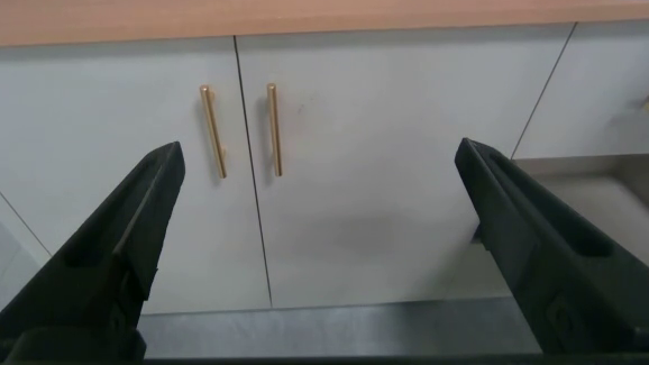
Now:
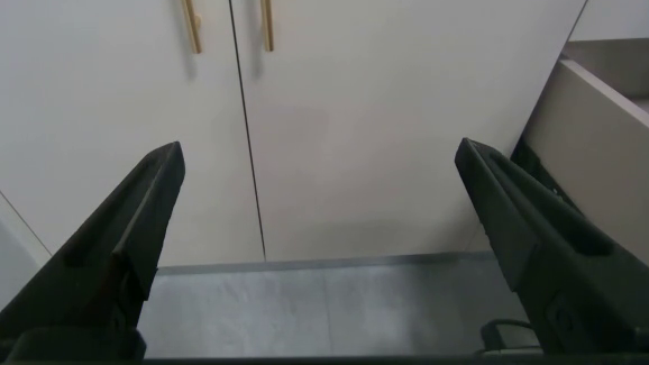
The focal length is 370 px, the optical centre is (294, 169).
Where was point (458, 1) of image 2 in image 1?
[425, 135]
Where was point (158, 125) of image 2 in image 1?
[188, 217]
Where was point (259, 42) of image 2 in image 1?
[271, 165]
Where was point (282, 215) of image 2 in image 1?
[286, 274]
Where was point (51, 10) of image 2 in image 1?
[112, 149]
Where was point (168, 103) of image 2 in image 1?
[197, 203]
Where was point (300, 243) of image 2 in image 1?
[301, 294]
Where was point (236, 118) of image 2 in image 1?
[250, 211]
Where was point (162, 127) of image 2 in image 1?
[191, 218]
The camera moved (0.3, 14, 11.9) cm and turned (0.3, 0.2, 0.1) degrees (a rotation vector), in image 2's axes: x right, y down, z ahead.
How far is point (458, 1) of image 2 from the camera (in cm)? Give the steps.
Match in image 1: (425, 135)
Lens distortion: small
Without the rotation = (425, 135) rotated by (-0.3, -0.2, -0.1) degrees = (423, 137)
Shift in y = 137 - 1 = 136 px
Pixels from centre = 137 - 169 = -32 px
Depth = (focal length * move down - pixels from centre * move ahead) / shift = (370 * 14 - (-32) * 11.9) / 136 = (5180 - (-380.8)) / 136 = 5560.8 / 136 = 40.9 cm
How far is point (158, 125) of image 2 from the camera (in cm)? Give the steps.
Match in image 1: (188, 217)
Lens distortion: small
Without the rotation = (188, 217) rotated by (-0.3, -0.2, -0.1) degrees = (187, 219)
Shift in y = 219 - 125 = 94 px
Pixels from centre = 219 - 169 = 50 px
Depth = (focal length * move down - pixels from centre * move ahead) / shift = (370 * 14 - 50 * 11.9) / 94 = (5180 - 595) / 94 = 4585 / 94 = 48.8 cm
